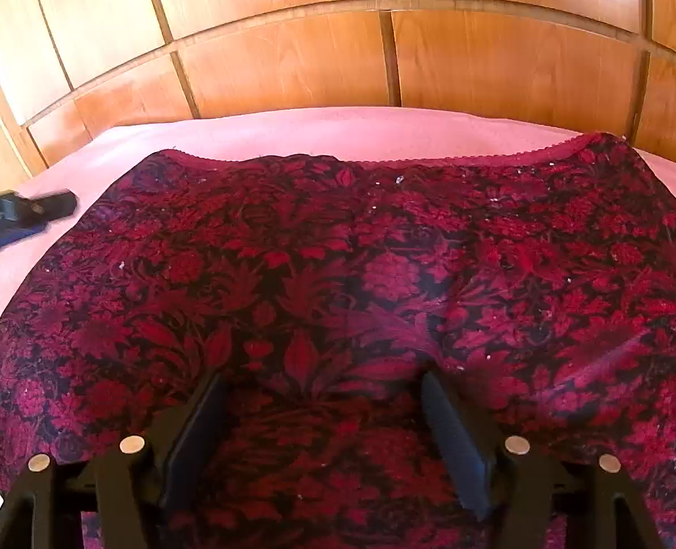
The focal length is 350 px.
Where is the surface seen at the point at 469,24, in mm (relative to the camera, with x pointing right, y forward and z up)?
(188, 374, 353)

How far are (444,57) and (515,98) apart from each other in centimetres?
12.1

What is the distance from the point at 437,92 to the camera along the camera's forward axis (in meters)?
0.466

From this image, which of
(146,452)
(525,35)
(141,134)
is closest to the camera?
(146,452)

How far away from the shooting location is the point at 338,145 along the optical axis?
0.330 metres

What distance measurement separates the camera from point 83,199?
1.398 ft

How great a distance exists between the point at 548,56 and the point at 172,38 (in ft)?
2.079

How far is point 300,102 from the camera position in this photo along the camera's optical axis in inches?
21.49

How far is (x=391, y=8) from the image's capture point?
390 mm

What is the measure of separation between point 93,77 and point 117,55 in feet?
0.372

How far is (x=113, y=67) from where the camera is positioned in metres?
0.548

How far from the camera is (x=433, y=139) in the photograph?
0.307 meters

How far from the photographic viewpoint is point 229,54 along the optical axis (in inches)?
19.99

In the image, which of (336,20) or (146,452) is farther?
(336,20)

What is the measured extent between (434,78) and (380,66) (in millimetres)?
83

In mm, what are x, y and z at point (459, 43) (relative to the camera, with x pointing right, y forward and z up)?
(177, 399, 332)

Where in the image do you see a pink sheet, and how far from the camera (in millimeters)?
[322, 130], 351 millimeters
